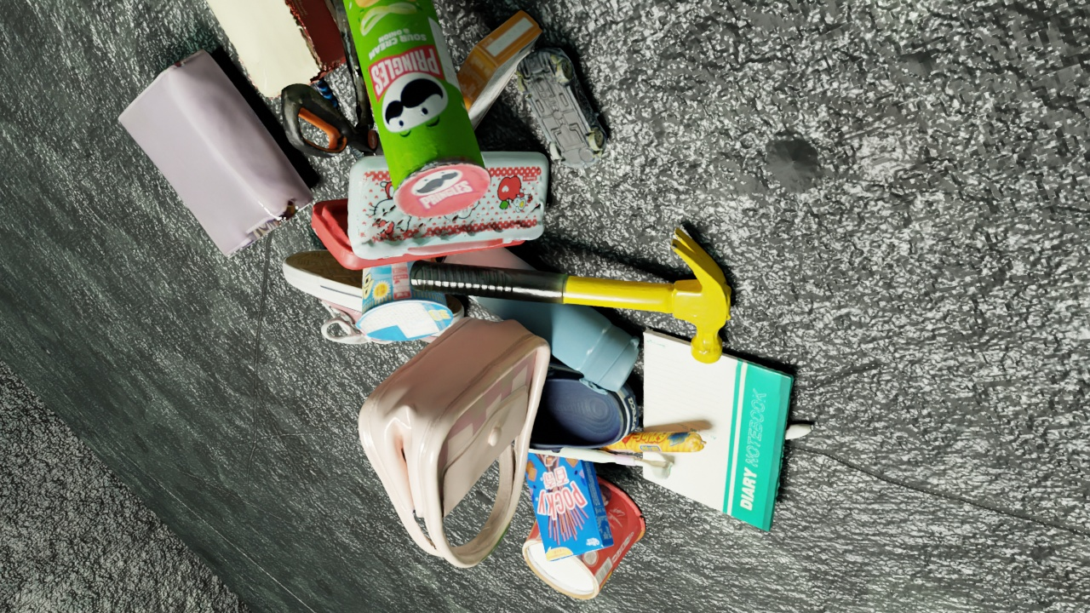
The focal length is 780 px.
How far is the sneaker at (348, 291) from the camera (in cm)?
92.9
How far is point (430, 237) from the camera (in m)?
0.620
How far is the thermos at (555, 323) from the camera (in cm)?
79.3
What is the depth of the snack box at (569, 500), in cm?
91.4
